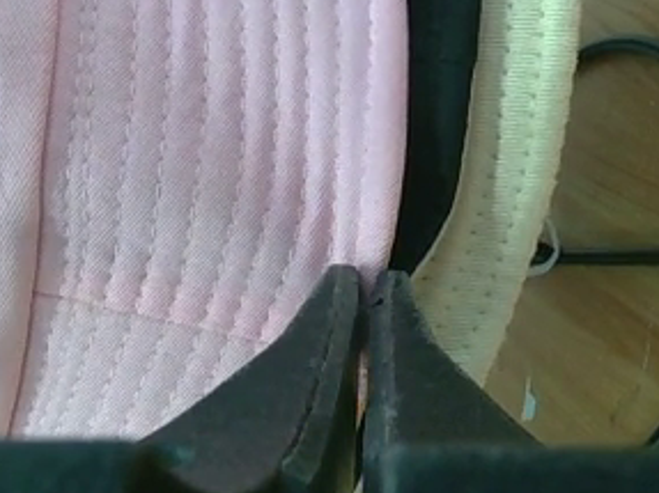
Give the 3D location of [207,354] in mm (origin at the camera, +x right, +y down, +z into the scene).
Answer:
(-19, 17, 150)

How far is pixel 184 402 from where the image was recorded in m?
0.151

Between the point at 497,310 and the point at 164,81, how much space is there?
0.066 metres

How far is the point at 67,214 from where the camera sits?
0.147m

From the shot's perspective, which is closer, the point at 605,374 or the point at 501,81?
the point at 501,81

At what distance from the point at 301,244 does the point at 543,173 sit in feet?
0.133

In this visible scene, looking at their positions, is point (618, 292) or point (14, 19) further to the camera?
point (618, 292)

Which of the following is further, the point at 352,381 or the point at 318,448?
the point at 352,381

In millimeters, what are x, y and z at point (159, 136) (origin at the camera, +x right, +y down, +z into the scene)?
(-27, -18, 145)

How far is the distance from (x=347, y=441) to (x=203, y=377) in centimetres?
7.3

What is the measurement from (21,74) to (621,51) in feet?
0.643

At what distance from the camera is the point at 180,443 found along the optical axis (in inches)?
3.17

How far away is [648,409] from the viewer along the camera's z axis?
9.25 inches

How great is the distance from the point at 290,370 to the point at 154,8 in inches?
2.85

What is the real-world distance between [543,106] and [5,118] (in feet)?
0.279

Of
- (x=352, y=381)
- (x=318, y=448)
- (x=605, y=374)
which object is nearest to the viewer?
(x=318, y=448)

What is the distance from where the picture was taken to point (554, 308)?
282mm

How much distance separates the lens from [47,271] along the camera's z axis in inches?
5.84

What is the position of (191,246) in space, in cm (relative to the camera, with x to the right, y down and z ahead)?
(-2.2, 0.0, 14.7)

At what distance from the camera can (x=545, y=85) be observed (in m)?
0.140

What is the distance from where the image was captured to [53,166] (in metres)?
0.146

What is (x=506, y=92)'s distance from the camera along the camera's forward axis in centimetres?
14.2

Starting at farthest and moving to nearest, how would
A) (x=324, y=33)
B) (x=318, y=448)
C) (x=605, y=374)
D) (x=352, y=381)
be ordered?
(x=605, y=374) > (x=324, y=33) > (x=352, y=381) > (x=318, y=448)
